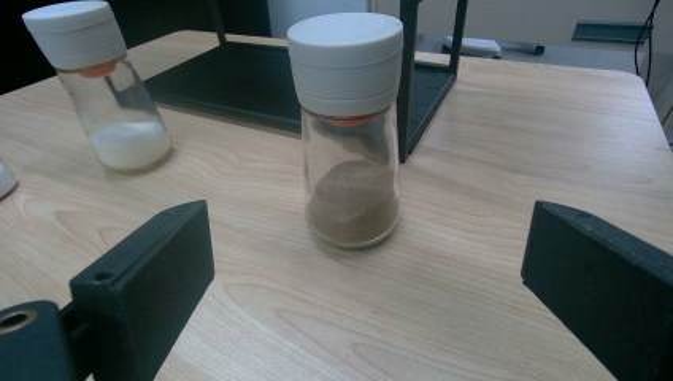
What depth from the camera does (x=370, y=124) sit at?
0.577 ft

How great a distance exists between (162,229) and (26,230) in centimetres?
28.9

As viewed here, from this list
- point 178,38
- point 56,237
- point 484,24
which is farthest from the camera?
point 484,24

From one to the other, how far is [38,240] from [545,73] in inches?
22.34

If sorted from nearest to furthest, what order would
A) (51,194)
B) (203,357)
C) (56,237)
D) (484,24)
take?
1. (203,357)
2. (56,237)
3. (51,194)
4. (484,24)

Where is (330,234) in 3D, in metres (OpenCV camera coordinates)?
(-0.003, 0.028, 0.225)

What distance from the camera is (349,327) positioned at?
18.9 centimetres

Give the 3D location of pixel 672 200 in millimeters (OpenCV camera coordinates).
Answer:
(249, 7, 254)

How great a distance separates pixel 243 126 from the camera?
383 mm

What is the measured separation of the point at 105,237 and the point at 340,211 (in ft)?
0.605

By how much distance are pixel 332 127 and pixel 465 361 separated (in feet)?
0.444

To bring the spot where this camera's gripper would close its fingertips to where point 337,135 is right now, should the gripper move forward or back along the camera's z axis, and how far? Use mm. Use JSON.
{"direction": "forward", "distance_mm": 65}

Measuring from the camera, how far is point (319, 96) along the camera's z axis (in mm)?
163

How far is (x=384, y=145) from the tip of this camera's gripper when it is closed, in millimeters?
85

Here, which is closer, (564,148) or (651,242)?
(651,242)

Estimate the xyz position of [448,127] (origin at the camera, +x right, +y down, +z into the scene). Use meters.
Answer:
(0.116, -0.065, 0.355)

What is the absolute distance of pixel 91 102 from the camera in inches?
10.77

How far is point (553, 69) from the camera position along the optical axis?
461 mm

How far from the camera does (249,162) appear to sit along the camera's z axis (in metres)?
0.324

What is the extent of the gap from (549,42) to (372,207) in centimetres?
153.1

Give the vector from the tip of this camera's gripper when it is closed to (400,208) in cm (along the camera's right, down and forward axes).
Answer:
(4.0, 0.7, 15.1)

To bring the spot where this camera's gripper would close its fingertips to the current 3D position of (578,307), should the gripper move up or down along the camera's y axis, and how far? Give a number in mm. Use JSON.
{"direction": "down", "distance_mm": 20}

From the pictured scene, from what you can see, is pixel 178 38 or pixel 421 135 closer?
pixel 421 135

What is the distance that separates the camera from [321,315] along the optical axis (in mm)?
197

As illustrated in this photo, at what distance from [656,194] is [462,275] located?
0.586 feet

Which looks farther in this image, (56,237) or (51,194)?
(51,194)

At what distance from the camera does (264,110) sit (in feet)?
1.265
